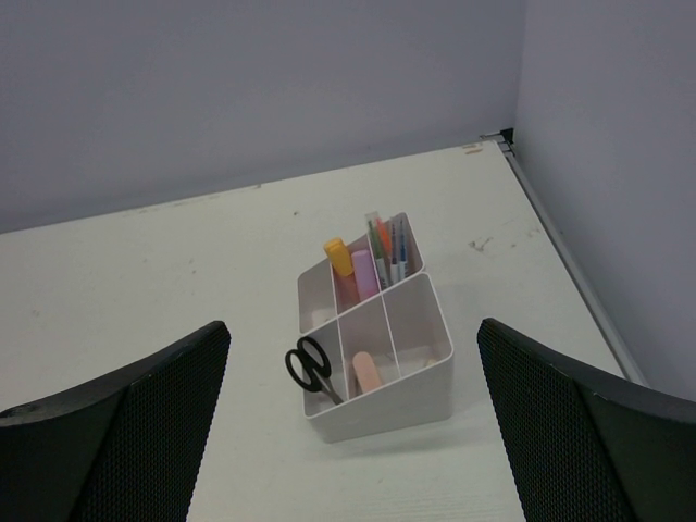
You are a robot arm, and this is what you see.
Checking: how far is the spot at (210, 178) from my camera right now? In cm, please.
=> Close to 83.3 cm.
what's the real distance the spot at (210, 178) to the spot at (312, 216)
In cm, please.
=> It's about 25.8 cm.
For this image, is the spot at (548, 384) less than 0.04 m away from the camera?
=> No.
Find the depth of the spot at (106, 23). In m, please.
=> I'd say 0.623 m.
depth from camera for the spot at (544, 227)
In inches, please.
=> Somewhere near 24.2 in.
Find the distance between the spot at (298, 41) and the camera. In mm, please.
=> I'd estimate 662 mm.
